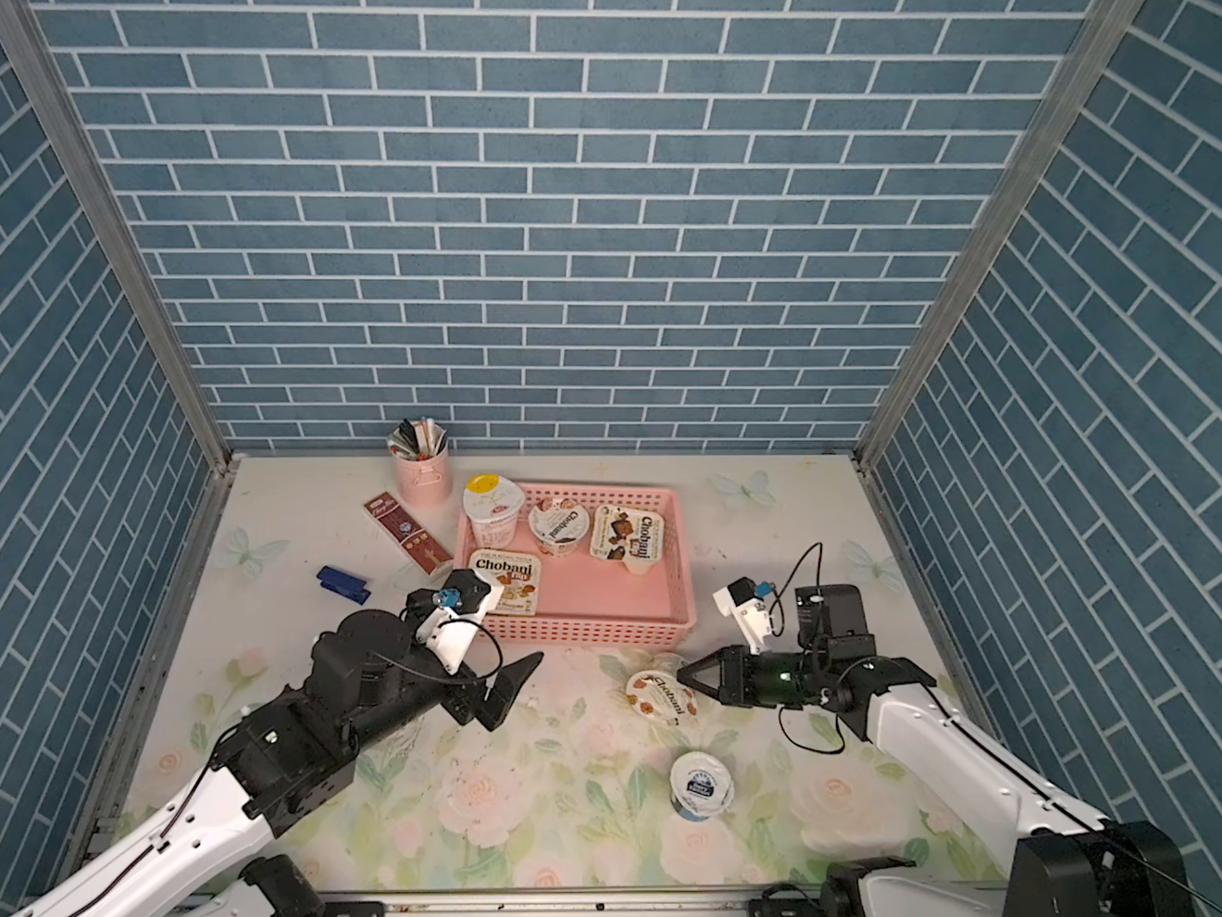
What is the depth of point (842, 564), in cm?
110.0
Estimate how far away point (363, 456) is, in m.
1.246
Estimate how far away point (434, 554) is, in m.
1.076
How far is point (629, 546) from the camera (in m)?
1.049
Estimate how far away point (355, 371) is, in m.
1.132
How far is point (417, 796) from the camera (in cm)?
85.6
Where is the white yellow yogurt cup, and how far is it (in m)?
(494, 503), 1.026 m
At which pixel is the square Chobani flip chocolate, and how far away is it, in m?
(618, 531), 1.066 m
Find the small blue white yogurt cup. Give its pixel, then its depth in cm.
(702, 785), 80.8 cm
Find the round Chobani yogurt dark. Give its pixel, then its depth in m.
(556, 525), 1.059 m
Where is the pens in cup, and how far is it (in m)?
(409, 440), 1.114 m
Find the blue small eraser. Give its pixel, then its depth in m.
(347, 584), 1.033 m
